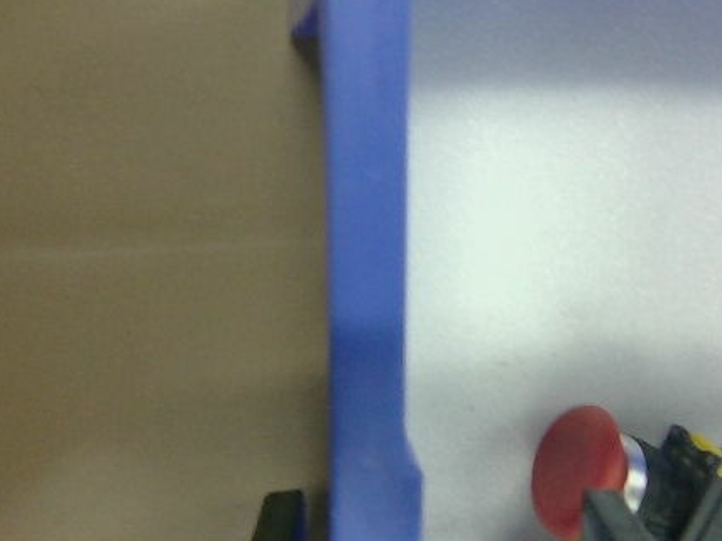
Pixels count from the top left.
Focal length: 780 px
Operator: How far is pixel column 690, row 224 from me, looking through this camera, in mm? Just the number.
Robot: 238
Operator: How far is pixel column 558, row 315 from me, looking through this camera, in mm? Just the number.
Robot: 239
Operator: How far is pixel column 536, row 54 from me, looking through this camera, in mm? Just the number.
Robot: 218
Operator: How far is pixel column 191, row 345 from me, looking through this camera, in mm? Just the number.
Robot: 219
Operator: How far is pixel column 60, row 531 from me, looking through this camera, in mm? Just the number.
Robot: 227
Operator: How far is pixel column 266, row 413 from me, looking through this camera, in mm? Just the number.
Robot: 227
